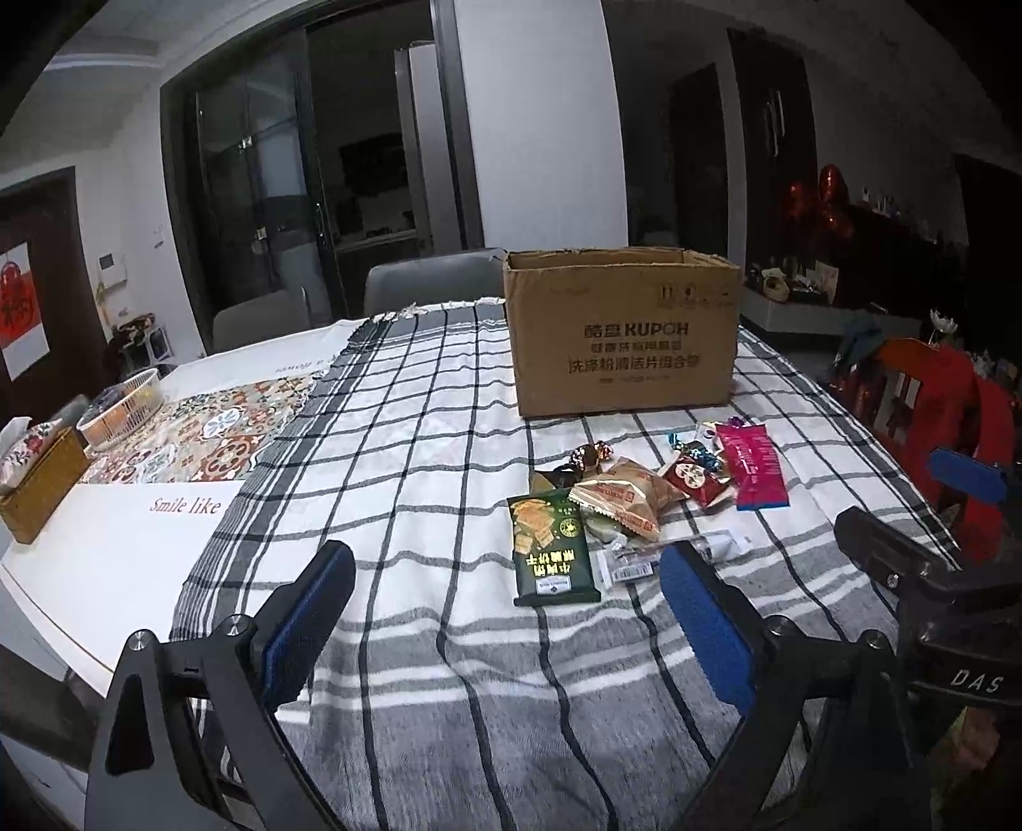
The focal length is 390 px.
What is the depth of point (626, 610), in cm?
21.2
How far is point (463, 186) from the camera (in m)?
1.31
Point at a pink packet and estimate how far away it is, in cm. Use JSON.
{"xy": [754, 467], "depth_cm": 26.3}
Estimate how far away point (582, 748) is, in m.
0.15
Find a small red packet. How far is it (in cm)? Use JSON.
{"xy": [697, 480], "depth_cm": 27.4}
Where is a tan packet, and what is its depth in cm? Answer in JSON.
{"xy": [623, 499], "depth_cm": 25.4}
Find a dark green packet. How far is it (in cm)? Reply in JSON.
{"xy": [553, 544], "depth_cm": 24.3}
